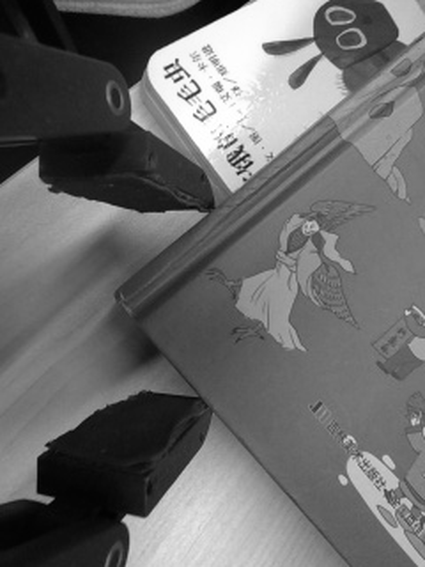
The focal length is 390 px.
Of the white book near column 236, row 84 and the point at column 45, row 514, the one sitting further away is the white book near column 236, row 84.
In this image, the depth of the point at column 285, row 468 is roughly 87 millimetres.
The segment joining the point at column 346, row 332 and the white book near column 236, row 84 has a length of 90 millimetres.
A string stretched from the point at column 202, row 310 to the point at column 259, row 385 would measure 21 millimetres.
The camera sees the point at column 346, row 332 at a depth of 87 millimetres.
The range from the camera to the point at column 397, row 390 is 90 millimetres.
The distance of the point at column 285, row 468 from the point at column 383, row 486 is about 24 millimetres.
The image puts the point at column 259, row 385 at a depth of 86 millimetres.
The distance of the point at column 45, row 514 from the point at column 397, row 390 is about 76 millimetres.
